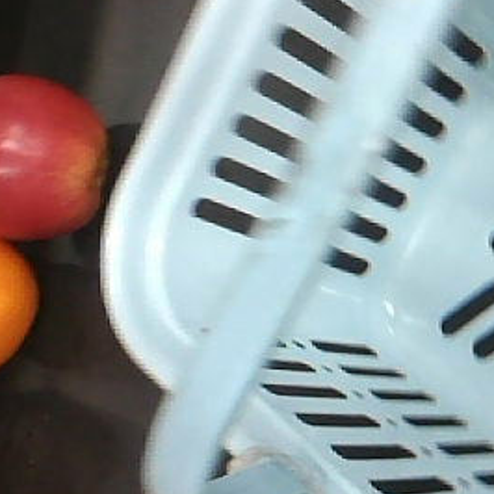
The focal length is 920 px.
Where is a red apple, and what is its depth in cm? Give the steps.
Pixel: (21, 147)
Opposite edges: (22, 75), (22, 238)
Apparent size = 238 - 75 = 163 px
Physical size: about 8.9 cm
Distance from the camera = focal length * physical size / apparent size = 920 * 8.9 / 163 = 50.2 cm
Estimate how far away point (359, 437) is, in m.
0.284
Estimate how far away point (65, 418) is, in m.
0.530
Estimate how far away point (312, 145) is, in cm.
15.0
